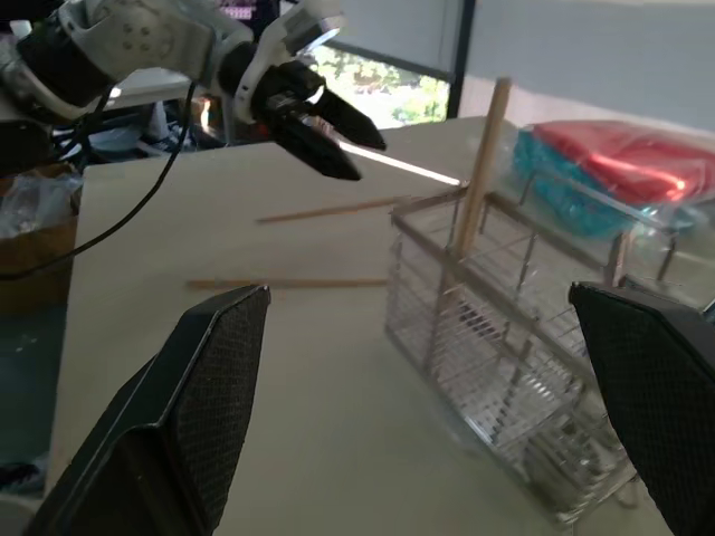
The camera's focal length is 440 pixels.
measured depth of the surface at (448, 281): 32 cm
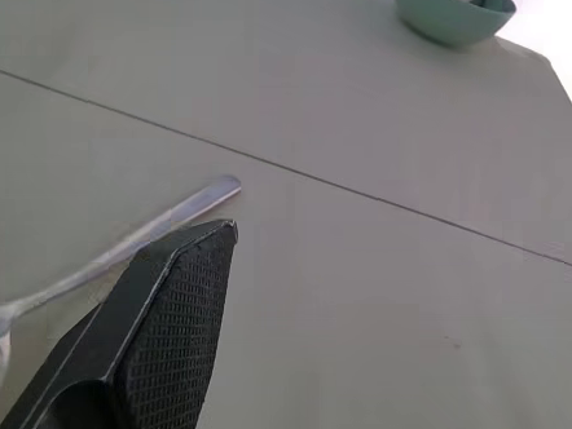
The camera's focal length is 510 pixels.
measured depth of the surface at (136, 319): 7 cm
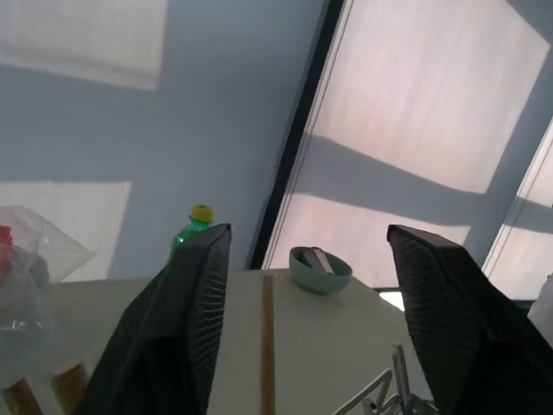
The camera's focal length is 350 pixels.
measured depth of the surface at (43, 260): 42 cm
